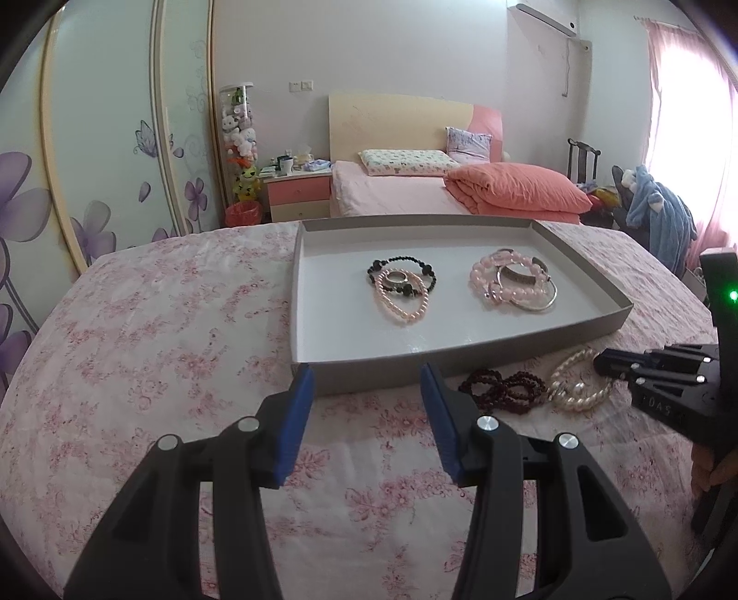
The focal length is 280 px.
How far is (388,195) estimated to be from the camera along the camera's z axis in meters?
1.385

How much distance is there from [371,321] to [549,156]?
313.2cm

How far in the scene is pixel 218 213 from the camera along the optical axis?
1.855m

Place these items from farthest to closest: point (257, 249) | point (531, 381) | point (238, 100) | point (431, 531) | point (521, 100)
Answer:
1. point (521, 100)
2. point (238, 100)
3. point (257, 249)
4. point (531, 381)
5. point (431, 531)

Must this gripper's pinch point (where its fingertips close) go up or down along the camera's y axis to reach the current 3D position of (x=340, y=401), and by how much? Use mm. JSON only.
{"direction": "down", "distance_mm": 28}

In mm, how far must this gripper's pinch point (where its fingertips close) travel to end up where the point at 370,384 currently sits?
44

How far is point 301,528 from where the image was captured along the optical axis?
0.348 ft

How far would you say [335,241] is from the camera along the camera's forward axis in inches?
12.48

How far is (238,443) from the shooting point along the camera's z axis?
2.57 inches

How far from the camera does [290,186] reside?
1.755 m

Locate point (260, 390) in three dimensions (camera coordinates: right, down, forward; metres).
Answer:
(-0.072, 0.060, 0.174)

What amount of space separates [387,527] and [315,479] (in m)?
0.047

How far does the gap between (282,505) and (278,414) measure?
0.265 feet

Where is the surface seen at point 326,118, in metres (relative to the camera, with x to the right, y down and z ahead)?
(-0.313, -1.375, 1.801)

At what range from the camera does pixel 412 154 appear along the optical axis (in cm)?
180.9

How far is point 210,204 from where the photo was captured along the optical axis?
1694 mm

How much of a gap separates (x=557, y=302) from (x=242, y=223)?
1860 mm

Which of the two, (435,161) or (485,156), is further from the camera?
(485,156)

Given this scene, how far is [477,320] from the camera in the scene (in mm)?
230

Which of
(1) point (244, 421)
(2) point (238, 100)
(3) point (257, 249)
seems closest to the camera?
(1) point (244, 421)

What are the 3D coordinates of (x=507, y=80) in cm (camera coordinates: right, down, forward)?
(124.7, -196.7, 171.8)

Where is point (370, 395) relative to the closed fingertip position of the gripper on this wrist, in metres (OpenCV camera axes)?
(0.002, 0.025, 0.045)

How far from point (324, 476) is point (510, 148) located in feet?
9.433

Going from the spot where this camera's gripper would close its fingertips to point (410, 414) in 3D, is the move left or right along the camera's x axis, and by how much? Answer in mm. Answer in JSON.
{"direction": "right", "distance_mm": 26}

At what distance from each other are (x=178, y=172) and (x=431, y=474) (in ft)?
5.593

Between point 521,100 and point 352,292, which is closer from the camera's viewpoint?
point 352,292

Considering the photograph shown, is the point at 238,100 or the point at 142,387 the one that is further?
the point at 238,100
